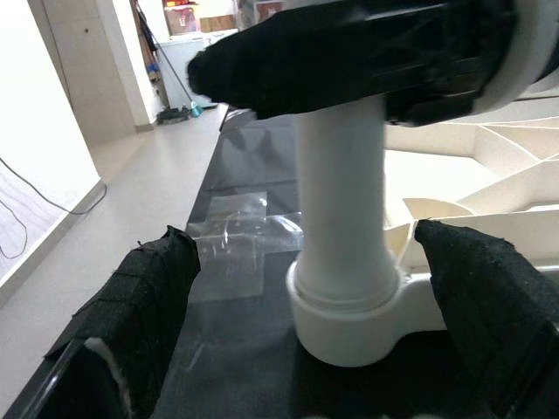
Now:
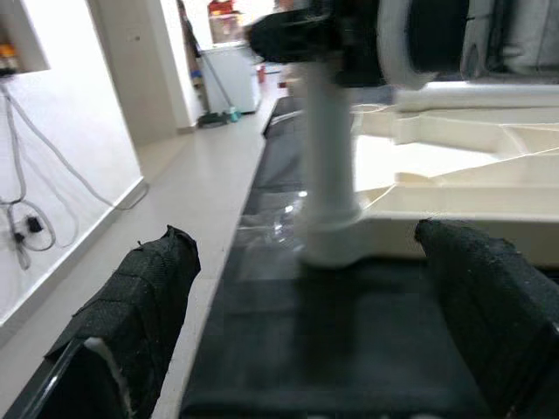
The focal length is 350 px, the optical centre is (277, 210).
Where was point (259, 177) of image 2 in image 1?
[210, 179]
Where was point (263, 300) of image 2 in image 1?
[206, 326]
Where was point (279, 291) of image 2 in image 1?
[224, 314]
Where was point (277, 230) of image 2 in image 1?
[226, 240]
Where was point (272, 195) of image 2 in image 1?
[223, 199]
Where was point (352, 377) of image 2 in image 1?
out of view
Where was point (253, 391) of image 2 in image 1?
out of view
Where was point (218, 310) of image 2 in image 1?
hidden
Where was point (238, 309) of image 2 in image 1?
hidden
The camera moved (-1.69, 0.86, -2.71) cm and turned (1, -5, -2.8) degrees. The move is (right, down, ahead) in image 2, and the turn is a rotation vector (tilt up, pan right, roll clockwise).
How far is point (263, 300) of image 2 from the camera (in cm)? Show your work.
In image 1: (206, 326)
Lens distortion: small
Corrected for the turn = (206, 326) rotated by (-1, 5, 2.8) degrees = (231, 328)
Shift in x = 231 - 263 = -32 px
Pixels from centre = 231 - 277 = -46 px
Depth = (focal length * move right - pixels from centre * move ahead) / shift = (350 * (-1.69) - (-46) * (-2.71)) / (-32) = (-591.5 - 124.66) / (-32) = -716.16 / (-32) = 22.4 cm
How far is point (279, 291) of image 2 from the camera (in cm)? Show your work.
In image 1: (224, 314)
Lens distortion: small
Corrected for the turn = (224, 314) rotated by (-1, 5, 2.8) degrees = (250, 318)
Shift in x = 250 - 279 = -29 px
Pixels from centre = 250 - 277 = -27 px
Depth = (focal length * move right - pixels from centre * move ahead) / shift = (350 * (-1.69) - (-27) * (-2.71)) / (-29) = (-591.5 - 73.17) / (-29) = -664.67 / (-29) = 22.9 cm
